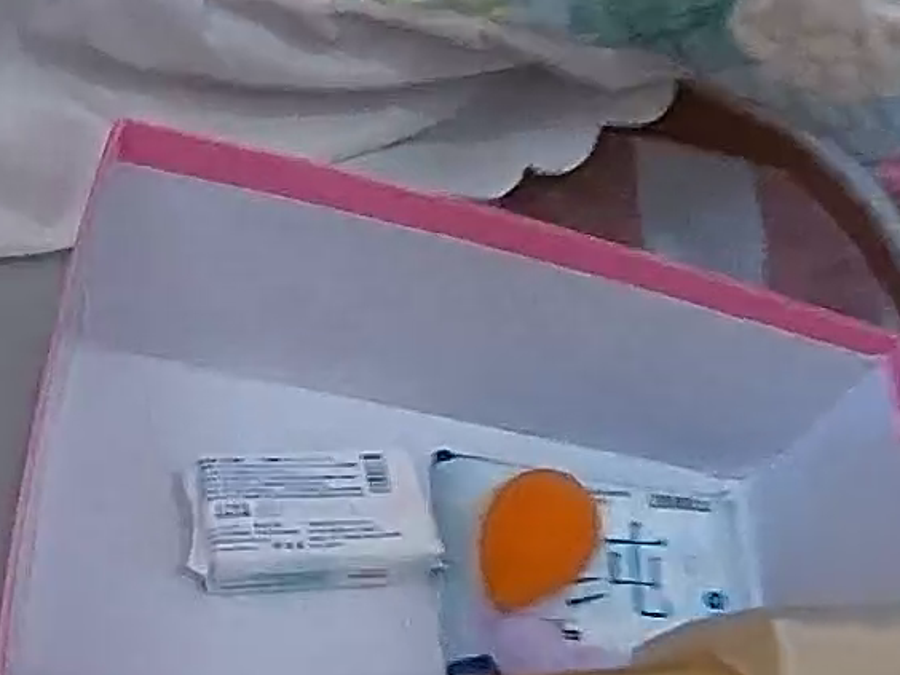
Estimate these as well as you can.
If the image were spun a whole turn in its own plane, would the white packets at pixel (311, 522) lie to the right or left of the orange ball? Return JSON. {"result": "left"}
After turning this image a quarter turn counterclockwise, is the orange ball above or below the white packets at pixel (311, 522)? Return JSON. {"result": "above"}
